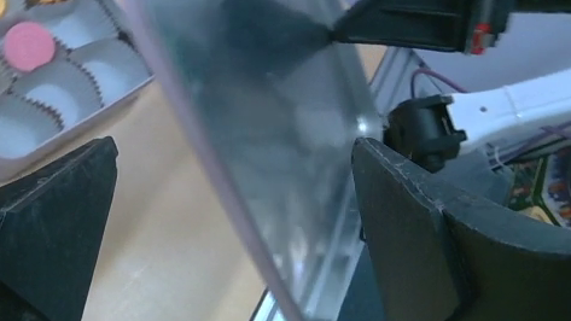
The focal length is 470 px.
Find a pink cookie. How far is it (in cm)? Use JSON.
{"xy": [29, 46], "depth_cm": 42.0}
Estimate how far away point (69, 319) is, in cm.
11.3
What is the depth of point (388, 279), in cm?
11.3
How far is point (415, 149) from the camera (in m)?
0.544
